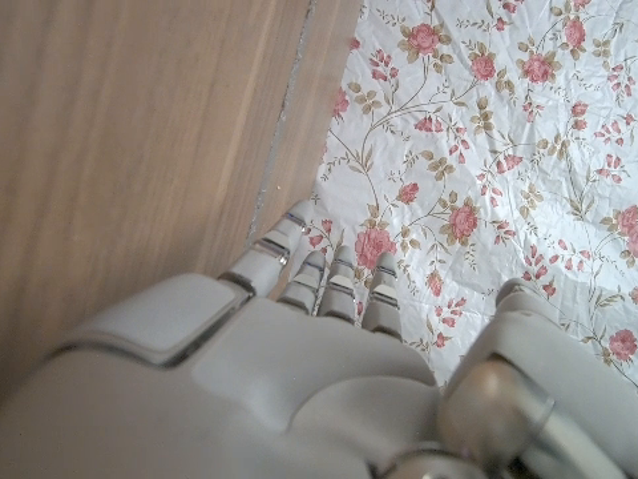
camera-to-pixel 190,262 distance: 19.8 cm.
estimated depth of pixel 249,186: 25.5 cm.
pixel 366,258 ↔ pixel 160,173 distance: 43.2 cm.
front-most of pixel 364,27, pixel 172,152: Pixel 172,152.
